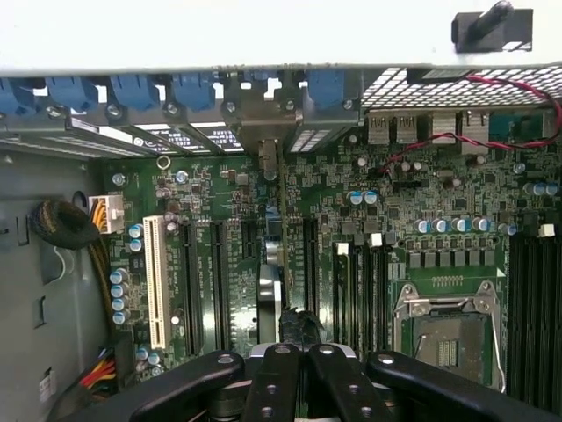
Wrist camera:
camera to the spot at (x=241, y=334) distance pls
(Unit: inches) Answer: 9.3 in.
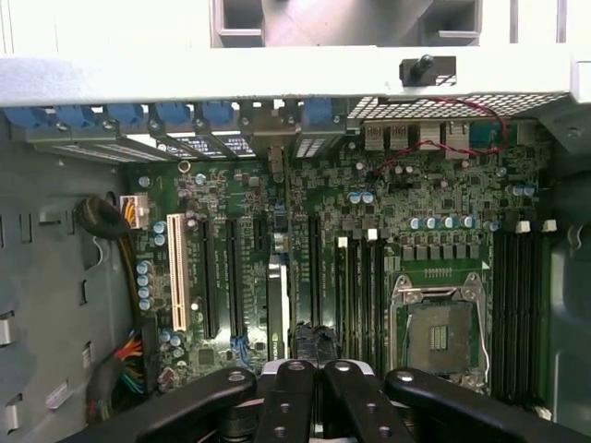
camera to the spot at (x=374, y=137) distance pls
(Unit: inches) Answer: 10.1 in.
